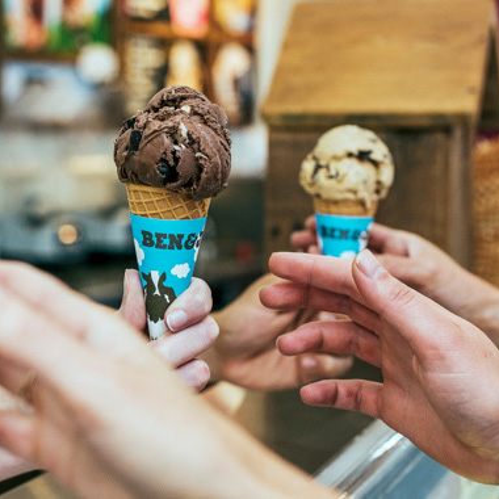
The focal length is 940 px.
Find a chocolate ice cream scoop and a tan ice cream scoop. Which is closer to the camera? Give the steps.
Chocolate ice cream scoop: pixel (176, 145), depth ≈ 51.9 cm
Tan ice cream scoop: pixel (348, 168), depth ≈ 66.7 cm
Comparison: 51.9 < 66.7
Closer to the camera: chocolate ice cream scoop
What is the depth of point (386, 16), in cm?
90.0
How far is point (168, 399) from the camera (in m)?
0.366
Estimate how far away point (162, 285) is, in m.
0.544
